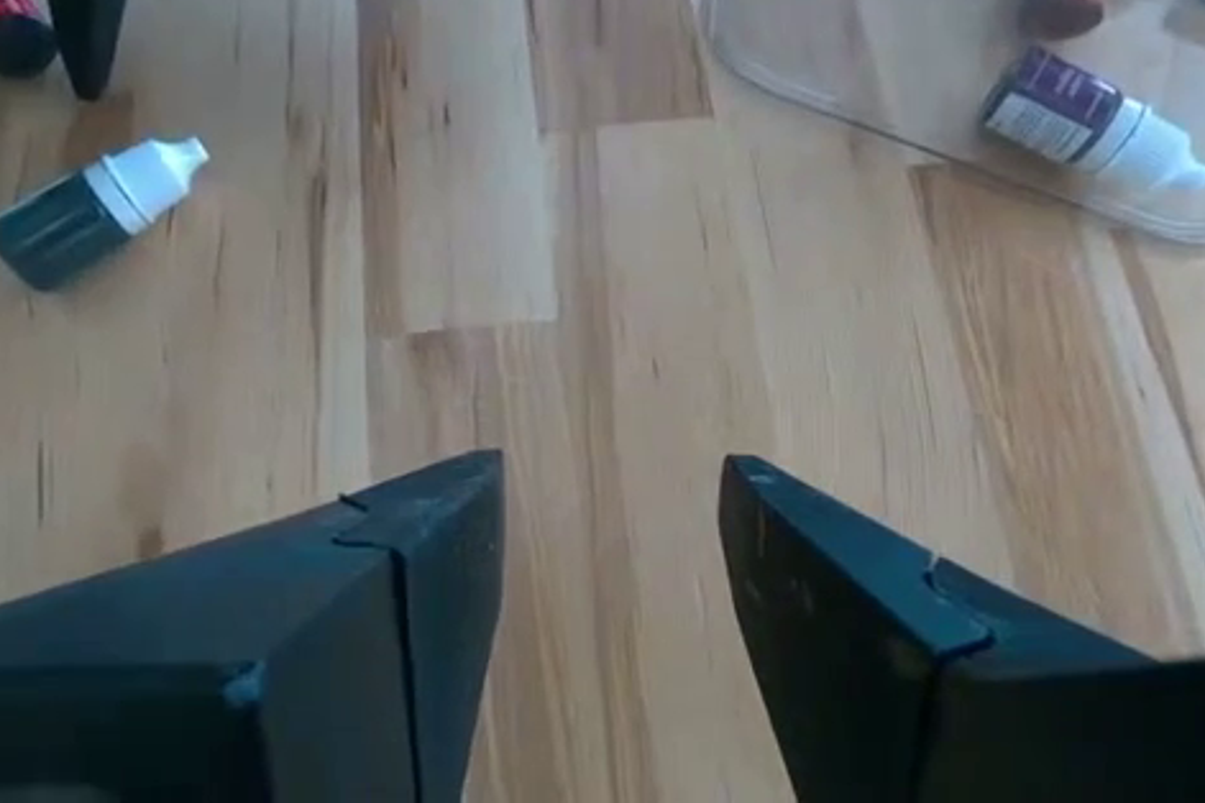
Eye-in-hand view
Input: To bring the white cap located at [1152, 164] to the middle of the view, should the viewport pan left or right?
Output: right
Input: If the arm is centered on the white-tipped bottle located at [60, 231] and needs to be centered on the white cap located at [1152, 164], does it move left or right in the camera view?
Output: right
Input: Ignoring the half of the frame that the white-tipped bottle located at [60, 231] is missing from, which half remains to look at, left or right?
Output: left
